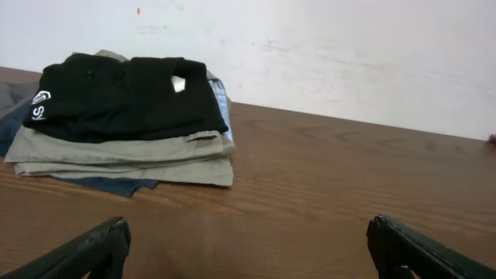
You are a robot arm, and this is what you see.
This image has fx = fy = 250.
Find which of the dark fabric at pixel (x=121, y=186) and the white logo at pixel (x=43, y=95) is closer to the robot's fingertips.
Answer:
The dark fabric
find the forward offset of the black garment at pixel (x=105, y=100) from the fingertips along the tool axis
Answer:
About 23.7 cm
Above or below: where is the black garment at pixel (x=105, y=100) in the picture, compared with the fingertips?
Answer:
Above
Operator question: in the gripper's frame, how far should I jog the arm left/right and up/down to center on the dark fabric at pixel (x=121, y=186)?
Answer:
Left 16.2 cm, down 11.9 cm
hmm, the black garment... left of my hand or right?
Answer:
Left
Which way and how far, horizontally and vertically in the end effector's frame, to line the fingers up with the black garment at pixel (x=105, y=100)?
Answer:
Left 18.3 cm, down 2.2 cm
